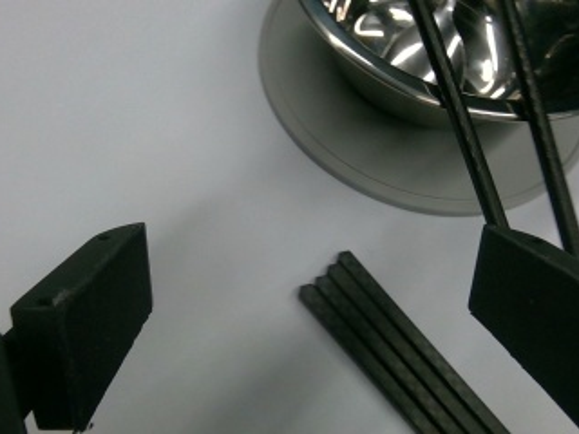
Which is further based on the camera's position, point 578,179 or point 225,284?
point 578,179

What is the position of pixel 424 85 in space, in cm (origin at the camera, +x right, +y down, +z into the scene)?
(4.1, -4.0, 12.2)

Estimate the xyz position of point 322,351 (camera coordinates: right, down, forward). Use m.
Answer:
(0.012, 0.047, 0.138)

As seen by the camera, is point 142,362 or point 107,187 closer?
point 142,362

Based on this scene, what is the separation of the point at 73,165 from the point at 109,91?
0.04 meters

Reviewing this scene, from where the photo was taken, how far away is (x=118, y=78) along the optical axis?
17.2 centimetres

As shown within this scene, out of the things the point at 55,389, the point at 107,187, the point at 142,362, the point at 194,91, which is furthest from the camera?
the point at 194,91

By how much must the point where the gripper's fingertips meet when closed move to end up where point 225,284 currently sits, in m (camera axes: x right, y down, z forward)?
(-0.030, 0.017, 0.030)

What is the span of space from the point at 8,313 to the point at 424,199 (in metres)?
0.16

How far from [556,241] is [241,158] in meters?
0.13

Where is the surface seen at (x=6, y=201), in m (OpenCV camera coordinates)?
(-0.109, -0.006, 0.147)

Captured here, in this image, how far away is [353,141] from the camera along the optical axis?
16.5cm

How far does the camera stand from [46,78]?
0.554 ft

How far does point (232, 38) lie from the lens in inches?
7.34

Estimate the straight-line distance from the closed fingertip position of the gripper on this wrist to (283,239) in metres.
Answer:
0.04

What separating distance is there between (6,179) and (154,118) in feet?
0.20

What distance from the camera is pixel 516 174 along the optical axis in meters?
0.17

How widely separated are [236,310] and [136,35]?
0.14m

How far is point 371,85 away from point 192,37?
91mm

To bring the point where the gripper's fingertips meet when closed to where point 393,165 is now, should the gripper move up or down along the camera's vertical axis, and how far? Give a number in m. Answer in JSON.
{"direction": "up", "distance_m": 0.029}

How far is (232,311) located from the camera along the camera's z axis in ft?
0.46

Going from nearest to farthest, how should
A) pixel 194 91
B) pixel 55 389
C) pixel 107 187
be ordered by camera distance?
pixel 55 389
pixel 107 187
pixel 194 91

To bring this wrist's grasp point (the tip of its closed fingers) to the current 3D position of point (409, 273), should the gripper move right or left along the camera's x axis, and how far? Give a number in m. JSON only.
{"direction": "right", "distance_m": 0.040}

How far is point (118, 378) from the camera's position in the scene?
129 millimetres

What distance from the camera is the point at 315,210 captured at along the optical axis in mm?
157

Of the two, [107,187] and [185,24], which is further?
[185,24]

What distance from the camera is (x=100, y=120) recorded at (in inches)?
6.44
